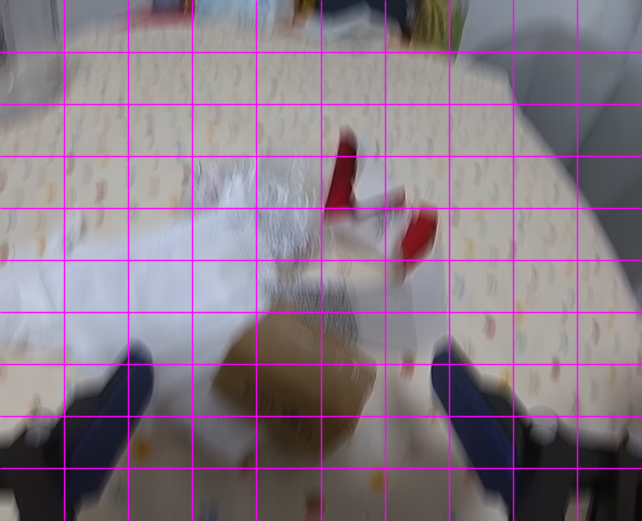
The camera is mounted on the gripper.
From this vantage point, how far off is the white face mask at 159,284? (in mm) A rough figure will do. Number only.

140

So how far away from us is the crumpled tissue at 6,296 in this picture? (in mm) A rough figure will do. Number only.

126

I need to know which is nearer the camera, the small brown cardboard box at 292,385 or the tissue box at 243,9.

small brown cardboard box

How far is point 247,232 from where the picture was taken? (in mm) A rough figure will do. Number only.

165

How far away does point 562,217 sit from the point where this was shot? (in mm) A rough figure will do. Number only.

276

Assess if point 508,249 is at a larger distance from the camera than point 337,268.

Yes.

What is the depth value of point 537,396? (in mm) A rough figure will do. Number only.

158

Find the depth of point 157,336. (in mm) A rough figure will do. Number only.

129

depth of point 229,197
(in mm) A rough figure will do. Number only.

183

